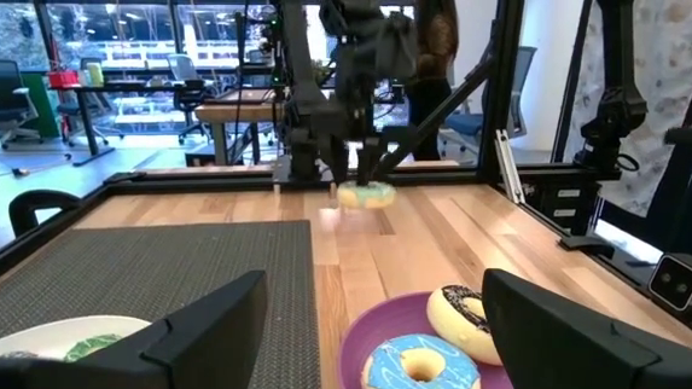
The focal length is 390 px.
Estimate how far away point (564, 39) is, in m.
3.167
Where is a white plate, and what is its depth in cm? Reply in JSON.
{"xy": [47, 340], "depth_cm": 32.5}
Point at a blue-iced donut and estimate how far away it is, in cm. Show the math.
Location: (420, 385)
Edges: (362, 384), (480, 384)
Apparent size = 480 - 362 = 118 px
Real size ≈ 7.9 cm
Distance from the camera = focal length × real size / apparent size = 390 × 7.9 / 118 = 26.1 cm
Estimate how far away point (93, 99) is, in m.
3.963
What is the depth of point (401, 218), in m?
0.618
